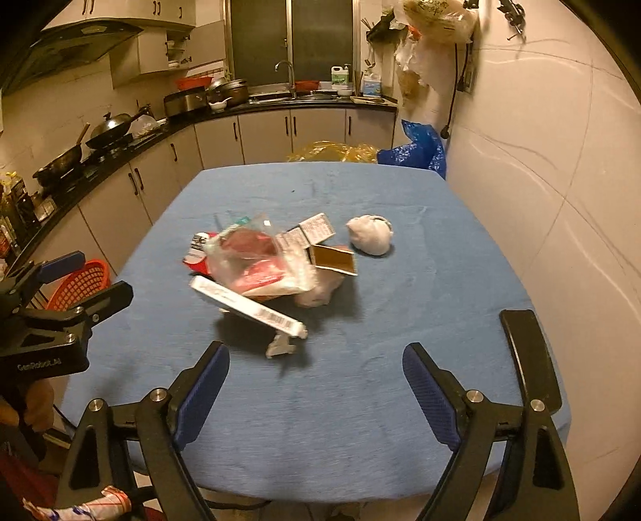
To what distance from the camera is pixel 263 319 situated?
213mm

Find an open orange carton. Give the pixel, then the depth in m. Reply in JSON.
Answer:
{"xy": [335, 259], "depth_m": 0.256}

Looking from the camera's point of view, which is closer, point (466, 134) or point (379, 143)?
point (466, 134)

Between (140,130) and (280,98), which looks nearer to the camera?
(140,130)

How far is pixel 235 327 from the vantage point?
27.6cm

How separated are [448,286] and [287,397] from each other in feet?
0.856

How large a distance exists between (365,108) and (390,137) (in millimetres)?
272

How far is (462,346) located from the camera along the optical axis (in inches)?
9.86

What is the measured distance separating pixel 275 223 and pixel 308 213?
0.066 m

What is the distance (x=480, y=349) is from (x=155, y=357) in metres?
0.398

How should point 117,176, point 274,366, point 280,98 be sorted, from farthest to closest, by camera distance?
point 280,98 > point 117,176 > point 274,366

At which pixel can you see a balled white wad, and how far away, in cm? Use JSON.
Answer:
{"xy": [371, 235], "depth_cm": 34.5}

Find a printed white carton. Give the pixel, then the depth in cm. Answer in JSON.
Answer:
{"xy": [317, 229], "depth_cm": 32.8}

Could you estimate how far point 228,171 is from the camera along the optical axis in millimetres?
613

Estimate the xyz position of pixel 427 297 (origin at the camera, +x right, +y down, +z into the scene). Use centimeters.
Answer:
(15.0, 2.9, 30.6)

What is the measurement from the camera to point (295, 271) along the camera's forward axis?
25.5 centimetres

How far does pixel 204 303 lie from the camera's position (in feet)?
0.982

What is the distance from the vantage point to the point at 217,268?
27.7cm

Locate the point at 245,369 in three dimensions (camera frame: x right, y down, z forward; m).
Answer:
(-0.075, 0.099, 0.239)

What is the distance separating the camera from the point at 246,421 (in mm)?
200
